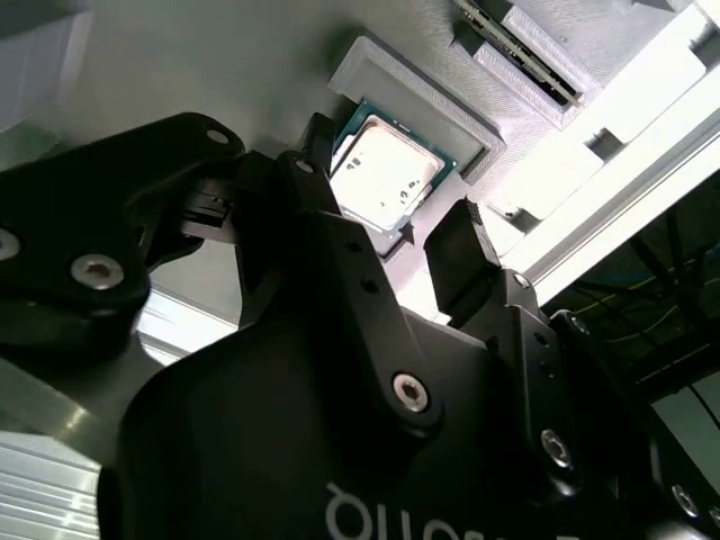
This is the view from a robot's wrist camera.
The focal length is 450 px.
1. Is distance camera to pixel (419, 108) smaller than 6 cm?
no
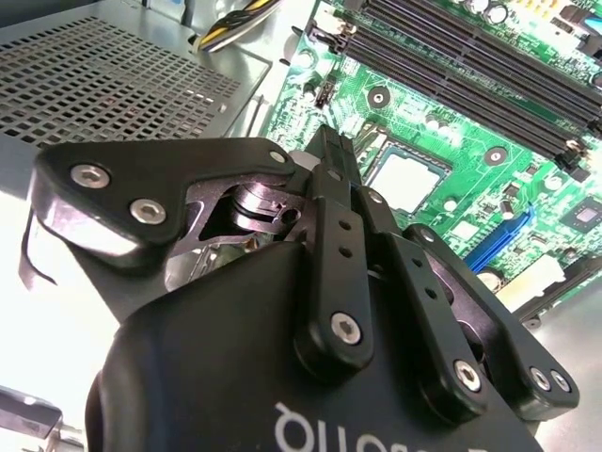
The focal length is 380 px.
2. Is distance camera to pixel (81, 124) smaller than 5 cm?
no
